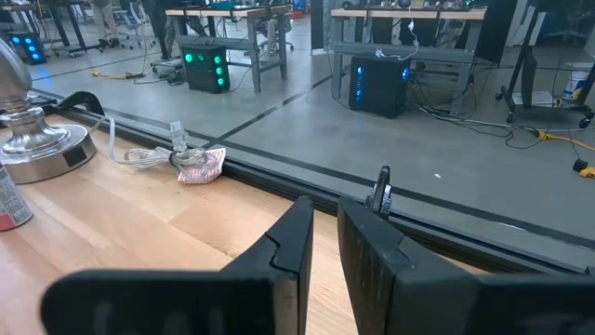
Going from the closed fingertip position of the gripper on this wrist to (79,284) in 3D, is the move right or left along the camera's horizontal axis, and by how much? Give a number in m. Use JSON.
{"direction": "left", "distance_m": 0.036}

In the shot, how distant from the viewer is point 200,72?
10.223ft

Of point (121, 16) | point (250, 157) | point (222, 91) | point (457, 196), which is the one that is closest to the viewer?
point (457, 196)

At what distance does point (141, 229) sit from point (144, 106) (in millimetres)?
2797

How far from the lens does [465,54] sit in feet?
6.99

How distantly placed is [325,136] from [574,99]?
1.88 m

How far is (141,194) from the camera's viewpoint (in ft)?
1.26

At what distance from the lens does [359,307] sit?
82mm

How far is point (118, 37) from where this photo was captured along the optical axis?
167.55 inches

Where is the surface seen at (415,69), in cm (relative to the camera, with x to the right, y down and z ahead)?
(110.1, -93.2, 281.6)

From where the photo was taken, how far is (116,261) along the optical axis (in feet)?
0.95

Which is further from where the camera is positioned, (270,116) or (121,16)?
(121,16)

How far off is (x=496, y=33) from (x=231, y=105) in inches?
87.99

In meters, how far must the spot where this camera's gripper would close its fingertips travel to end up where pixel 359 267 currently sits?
0.03

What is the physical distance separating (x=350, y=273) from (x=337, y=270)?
202mm

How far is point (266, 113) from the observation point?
2546 mm

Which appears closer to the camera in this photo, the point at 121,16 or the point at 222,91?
the point at 222,91

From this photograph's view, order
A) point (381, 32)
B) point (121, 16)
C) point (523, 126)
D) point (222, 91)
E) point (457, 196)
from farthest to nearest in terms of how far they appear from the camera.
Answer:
1. point (121, 16)
2. point (222, 91)
3. point (381, 32)
4. point (523, 126)
5. point (457, 196)

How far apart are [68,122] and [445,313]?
71.2 cm

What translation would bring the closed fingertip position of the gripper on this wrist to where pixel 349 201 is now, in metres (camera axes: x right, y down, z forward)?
(0.006, -0.008, -0.010)

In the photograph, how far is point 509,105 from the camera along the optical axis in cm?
236.5

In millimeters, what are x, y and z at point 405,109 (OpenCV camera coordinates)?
(918, -505, 2556)

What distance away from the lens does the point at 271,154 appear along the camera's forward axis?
6.444ft

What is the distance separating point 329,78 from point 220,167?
3.11 meters

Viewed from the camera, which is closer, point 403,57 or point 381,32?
point 403,57

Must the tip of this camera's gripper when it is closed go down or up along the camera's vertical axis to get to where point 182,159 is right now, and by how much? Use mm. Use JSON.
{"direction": "up", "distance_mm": 31}

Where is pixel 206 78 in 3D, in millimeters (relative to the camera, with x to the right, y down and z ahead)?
(-937, -934, 3122)
